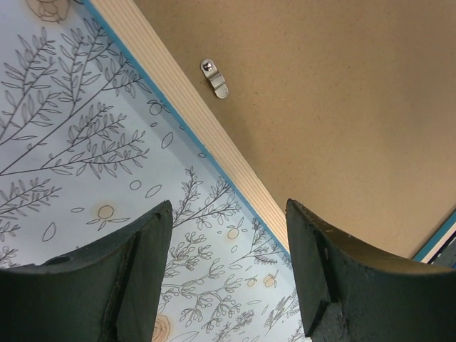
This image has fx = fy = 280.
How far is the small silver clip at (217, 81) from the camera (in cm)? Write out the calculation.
Physical size ≈ 2.3 cm
Opposite edges: (204, 59), (226, 96)
Apparent size = √((226 − 204)² + (96 − 59)²) = 43 px
Depth = focal length × physical size / apparent size = 280 × 2.3 / 43 = 15.0 cm
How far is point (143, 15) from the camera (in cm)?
12.9
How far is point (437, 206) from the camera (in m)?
0.316
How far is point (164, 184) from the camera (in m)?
0.170
